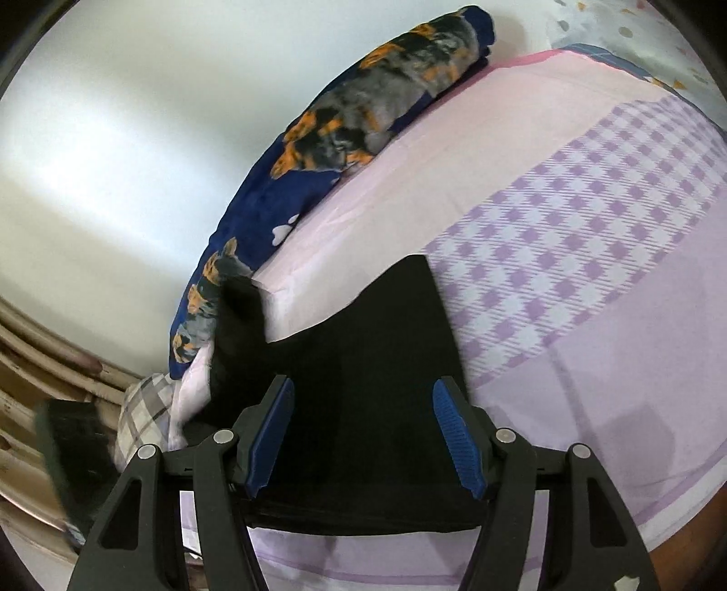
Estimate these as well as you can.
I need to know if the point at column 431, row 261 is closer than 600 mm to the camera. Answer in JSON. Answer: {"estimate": true}
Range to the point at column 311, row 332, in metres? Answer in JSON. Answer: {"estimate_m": 0.292}
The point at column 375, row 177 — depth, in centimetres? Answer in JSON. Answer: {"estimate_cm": 37.6}
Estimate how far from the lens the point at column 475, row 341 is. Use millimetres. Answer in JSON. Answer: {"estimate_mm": 190}
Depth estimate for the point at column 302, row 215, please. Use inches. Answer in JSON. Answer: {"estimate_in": 18.5}
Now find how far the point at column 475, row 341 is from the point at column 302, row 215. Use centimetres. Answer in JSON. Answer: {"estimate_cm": 38.2}
